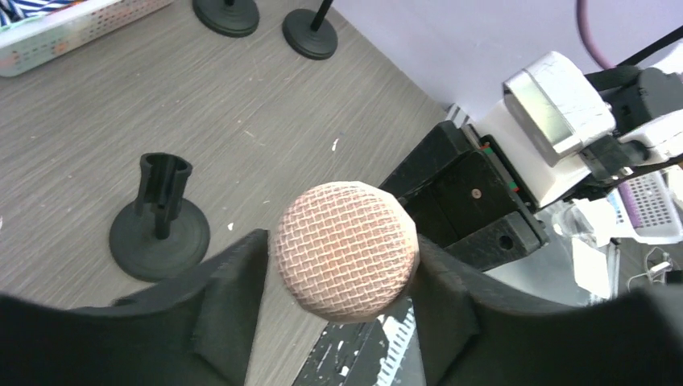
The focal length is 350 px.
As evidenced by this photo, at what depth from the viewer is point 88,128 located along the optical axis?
44.3 cm

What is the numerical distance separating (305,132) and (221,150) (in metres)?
0.148

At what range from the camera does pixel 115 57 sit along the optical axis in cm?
49.1

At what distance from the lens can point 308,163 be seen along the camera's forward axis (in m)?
0.574

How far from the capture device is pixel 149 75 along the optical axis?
1.654 feet

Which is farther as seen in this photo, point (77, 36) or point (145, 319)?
point (77, 36)

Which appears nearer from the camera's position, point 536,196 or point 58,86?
point 536,196

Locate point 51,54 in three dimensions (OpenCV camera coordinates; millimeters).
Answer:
(-366, -178, 434)

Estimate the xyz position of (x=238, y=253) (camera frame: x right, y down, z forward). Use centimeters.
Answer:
(-3.3, 1.8, 11.0)

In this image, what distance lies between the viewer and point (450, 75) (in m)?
0.758

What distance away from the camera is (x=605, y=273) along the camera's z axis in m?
0.829

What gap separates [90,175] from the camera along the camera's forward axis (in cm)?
42.5

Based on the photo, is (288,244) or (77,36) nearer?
(288,244)

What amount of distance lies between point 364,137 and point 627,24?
1.512ft

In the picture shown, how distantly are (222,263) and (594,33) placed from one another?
2.390 ft

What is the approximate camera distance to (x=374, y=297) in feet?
0.369

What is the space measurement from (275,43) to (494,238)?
577 mm

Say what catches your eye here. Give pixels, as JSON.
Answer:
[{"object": "empty stand", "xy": [159, 222]}]
